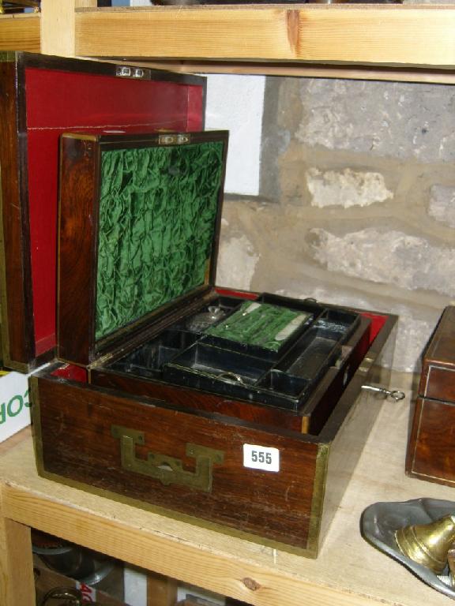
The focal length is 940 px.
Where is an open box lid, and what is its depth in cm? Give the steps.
Position in the image: (135, 233)
Edges: (83, 363), (174, 132)
Size in pixels = sqrt((174 - 83)^2 + (363 - 132)^2) = 248 px
Real size: about 24.3 cm
Depth = focal length * real size / size in pixels = 940 * 24.3 / 248 = 92.1 cm
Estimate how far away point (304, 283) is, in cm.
113.5
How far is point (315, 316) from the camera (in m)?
1.037
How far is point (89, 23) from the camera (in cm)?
86.5
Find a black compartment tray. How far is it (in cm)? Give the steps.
Position in the image: (242, 366)
Edges: (111, 366), (341, 354)
Size in pixels = sqrt((341 - 111)^2 + (366 - 354)^2) = 230 px
Real size: about 23.1 cm
Depth = focal length * real size / size in pixels = 940 * 23.1 / 230 = 94.4 cm
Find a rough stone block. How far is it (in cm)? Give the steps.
Position in the image: (346, 188)
Edges: (307, 185), (391, 192)
Size in pixels = sqrt((391 - 307)^2 + (192 - 185)^2) = 84 px
Real size: about 9.6 cm
Depth = focal length * real size / size in pixels = 940 * 9.6 / 84 = 107.4 cm
